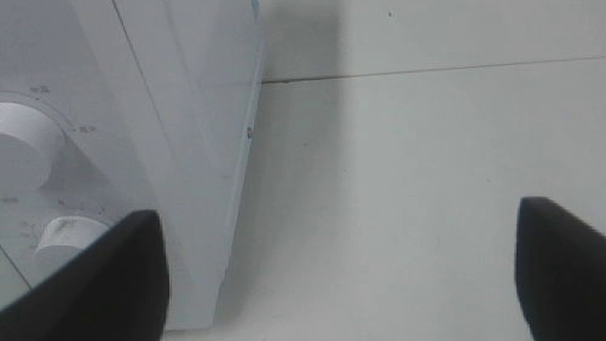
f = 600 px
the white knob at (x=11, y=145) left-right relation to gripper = Left.
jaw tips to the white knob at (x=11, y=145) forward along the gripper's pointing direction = 4.7 in.
